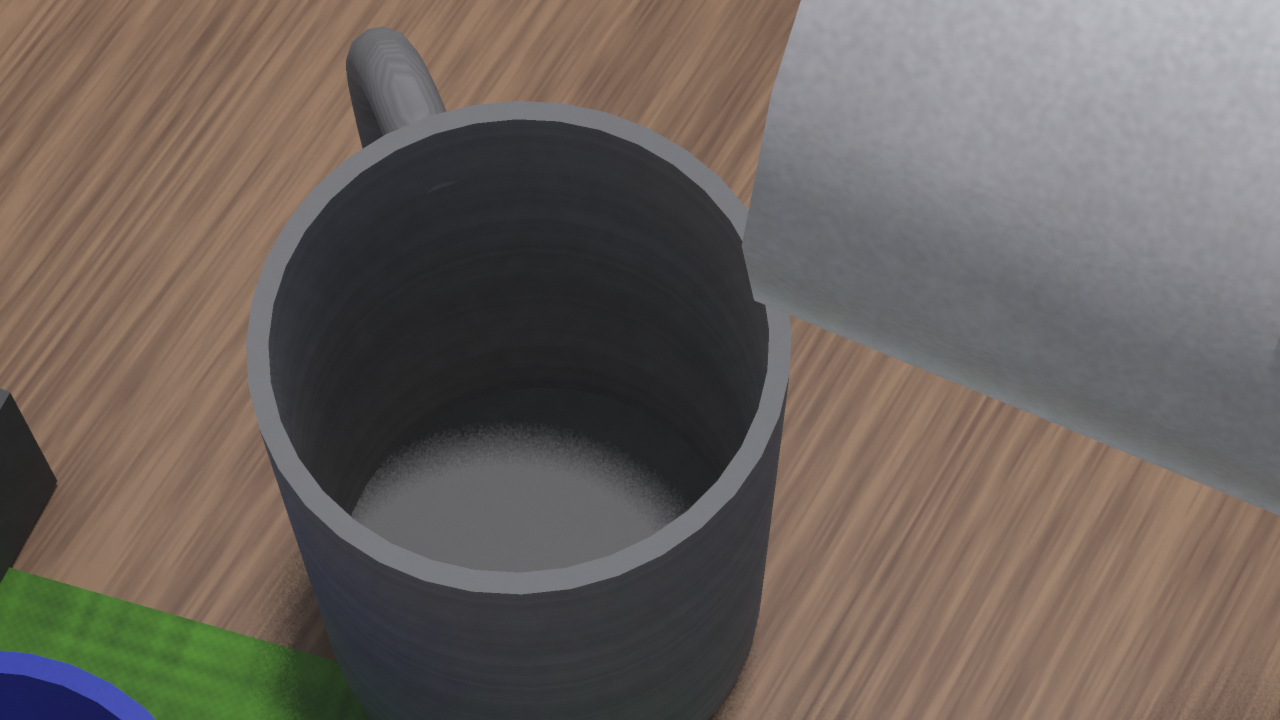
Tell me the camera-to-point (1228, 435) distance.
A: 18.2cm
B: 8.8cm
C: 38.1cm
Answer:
A
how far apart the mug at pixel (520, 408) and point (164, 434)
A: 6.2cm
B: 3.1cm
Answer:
A
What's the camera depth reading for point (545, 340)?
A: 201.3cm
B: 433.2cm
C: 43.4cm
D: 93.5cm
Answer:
C
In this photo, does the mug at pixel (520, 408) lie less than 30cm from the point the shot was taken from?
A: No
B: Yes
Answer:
A
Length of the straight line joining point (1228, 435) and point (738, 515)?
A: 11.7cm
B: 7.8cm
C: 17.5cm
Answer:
C
